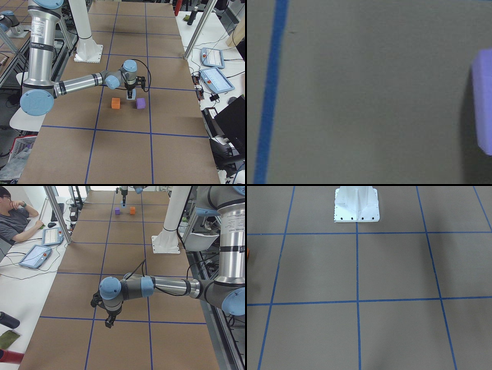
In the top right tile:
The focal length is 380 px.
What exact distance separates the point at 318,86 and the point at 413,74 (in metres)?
0.070

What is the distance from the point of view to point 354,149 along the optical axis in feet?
0.915

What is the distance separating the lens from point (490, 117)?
20.4 centimetres

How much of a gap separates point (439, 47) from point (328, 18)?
0.276 ft

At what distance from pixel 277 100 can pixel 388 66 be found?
0.087 metres

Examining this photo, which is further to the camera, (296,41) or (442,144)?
(296,41)

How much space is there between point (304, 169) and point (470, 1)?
0.172 m

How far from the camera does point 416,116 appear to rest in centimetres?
27.1

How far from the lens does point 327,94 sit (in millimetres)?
284

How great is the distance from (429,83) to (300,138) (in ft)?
0.337

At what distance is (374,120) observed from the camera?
0.277 meters

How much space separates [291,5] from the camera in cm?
29.3

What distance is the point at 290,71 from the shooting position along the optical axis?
11.43 inches

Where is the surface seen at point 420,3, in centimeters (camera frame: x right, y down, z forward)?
(3.7, -6.4, 27.4)

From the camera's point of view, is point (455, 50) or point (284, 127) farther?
point (284, 127)

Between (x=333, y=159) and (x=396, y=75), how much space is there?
3.03 inches

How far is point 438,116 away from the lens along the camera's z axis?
0.268 meters

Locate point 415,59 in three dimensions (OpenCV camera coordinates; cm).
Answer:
(3.3, -2.4, 27.3)

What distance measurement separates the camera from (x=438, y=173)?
26.7 cm

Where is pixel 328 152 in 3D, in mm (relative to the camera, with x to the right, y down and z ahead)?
(-29, 44, 282)

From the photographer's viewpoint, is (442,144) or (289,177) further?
(289,177)
